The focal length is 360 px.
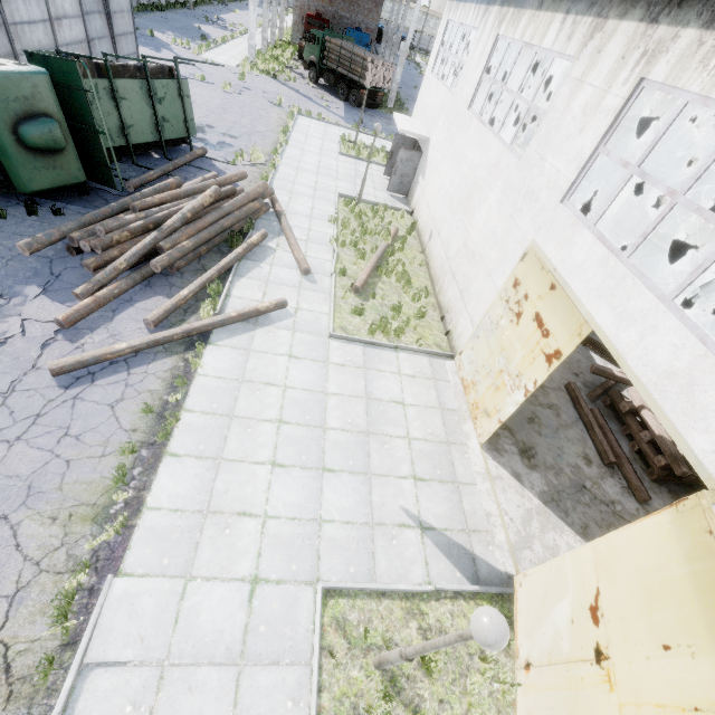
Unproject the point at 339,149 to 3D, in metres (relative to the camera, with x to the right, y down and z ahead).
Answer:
(-1.10, -12.48, 21.41)

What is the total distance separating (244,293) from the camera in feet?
34.2

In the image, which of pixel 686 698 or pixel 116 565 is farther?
pixel 116 565

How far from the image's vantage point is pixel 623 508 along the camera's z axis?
8.42m

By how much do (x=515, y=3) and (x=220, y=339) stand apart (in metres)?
12.9

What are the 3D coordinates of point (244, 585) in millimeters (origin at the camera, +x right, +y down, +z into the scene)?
(-1785, 3597, 5629)

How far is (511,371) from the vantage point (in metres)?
7.87

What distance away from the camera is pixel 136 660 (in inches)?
188

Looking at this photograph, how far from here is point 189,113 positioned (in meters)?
15.3

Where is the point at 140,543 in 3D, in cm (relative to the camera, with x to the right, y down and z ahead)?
(-345, 295, 567)

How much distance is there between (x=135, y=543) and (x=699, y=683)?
7.08 metres

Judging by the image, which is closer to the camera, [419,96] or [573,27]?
[573,27]

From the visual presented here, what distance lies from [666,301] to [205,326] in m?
8.91

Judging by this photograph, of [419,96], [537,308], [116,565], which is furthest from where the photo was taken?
[419,96]

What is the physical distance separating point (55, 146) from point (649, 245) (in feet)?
89.3

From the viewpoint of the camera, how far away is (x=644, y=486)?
8.76m

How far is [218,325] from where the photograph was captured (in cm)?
905

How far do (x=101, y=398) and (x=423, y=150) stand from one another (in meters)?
17.1

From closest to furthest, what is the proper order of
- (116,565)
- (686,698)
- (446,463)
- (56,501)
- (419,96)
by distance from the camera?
(686,698) < (116,565) < (56,501) < (446,463) < (419,96)

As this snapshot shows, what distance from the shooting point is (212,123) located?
1939 cm

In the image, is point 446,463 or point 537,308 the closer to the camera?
point 537,308

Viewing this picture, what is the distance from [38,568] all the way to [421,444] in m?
6.96

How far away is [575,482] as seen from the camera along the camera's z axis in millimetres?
8609
